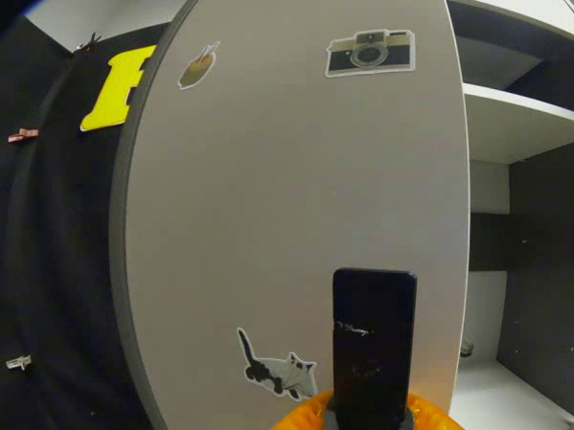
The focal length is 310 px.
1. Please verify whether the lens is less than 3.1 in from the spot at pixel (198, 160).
no
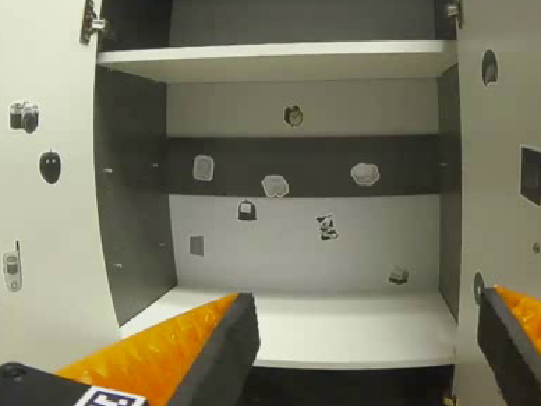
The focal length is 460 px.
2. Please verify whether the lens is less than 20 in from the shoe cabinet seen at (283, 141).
yes
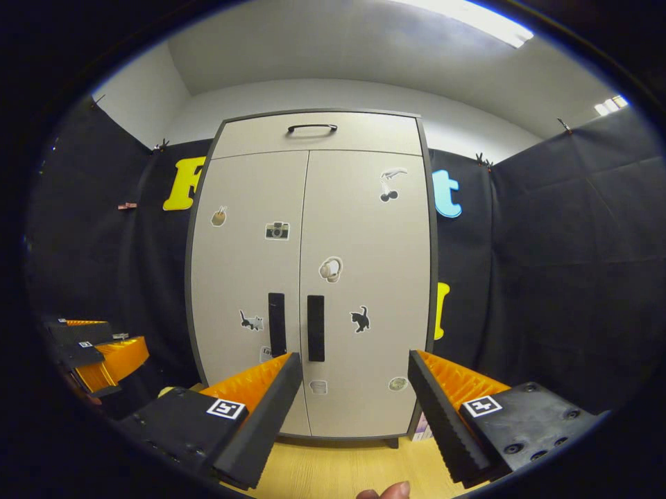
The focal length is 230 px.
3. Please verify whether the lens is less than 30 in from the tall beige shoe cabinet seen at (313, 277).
yes
